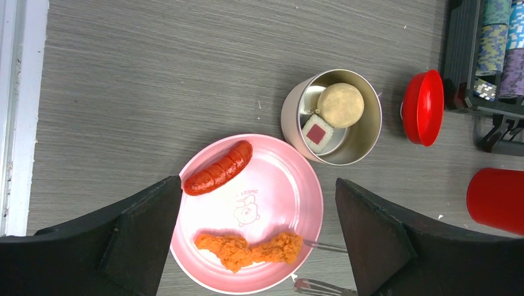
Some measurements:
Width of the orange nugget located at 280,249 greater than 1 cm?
yep

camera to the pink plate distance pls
approximately 35.6 cm

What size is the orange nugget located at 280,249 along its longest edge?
approximately 5.8 cm

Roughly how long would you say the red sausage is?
approximately 9.2 cm

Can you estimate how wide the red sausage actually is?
approximately 2.6 cm

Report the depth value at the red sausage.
approximately 31.3 cm

